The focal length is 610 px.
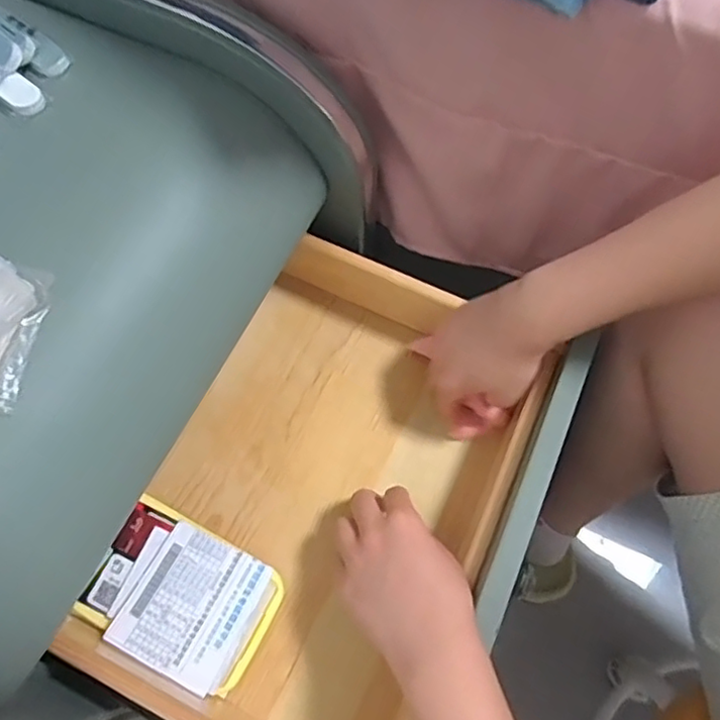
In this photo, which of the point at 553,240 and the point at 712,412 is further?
the point at 553,240

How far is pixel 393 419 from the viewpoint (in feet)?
1.65

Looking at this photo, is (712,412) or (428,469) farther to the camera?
(428,469)

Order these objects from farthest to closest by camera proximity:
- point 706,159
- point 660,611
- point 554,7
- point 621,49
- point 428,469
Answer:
point 660,611 > point 428,469 > point 706,159 > point 621,49 > point 554,7

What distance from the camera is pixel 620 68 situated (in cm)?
35.0

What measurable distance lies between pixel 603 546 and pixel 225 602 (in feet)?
3.37

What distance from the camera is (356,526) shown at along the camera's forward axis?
41.7 centimetres

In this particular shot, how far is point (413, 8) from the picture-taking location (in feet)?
1.19

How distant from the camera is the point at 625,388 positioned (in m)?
0.45

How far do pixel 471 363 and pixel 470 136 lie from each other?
0.530 feet

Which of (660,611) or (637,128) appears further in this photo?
(660,611)

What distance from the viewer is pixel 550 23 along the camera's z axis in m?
0.34

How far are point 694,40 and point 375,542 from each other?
0.34 m

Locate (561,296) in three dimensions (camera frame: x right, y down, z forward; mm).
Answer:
(122, -39, 366)

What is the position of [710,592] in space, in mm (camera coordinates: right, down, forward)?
(245, 161, 433)

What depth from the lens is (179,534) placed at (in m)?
0.45

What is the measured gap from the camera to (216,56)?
38.9 cm

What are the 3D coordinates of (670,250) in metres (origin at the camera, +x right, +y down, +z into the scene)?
(0.170, -0.060, 0.328)

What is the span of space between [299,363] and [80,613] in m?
0.23

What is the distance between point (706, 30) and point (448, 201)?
0.693 feet

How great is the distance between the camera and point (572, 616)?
28.24 inches

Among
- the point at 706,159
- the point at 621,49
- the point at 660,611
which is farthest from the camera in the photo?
the point at 660,611

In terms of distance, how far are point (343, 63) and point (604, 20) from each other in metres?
0.18
